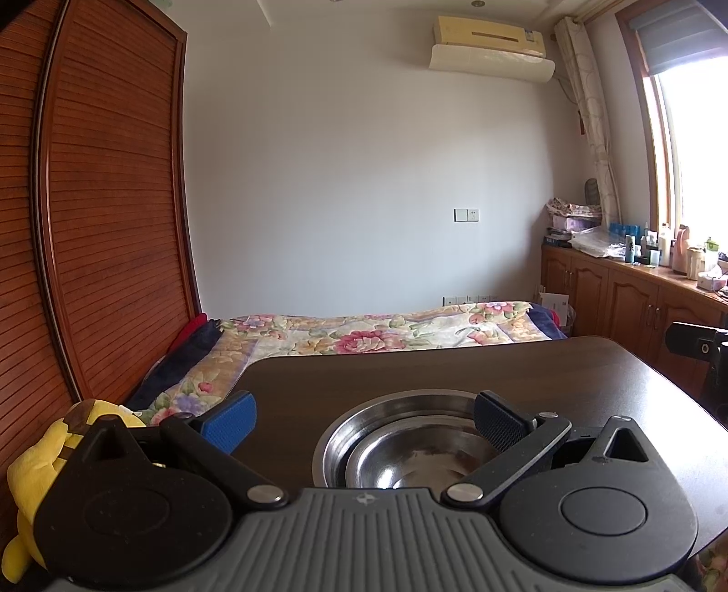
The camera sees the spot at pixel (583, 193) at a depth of 2103 millimetres.
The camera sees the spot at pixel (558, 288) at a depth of 2059 millimetres.
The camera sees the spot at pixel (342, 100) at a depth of 1901 millimetres.
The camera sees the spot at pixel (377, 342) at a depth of 1288 millimetres.
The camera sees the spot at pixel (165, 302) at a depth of 1049 millimetres.
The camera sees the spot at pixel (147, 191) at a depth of 910 millimetres.
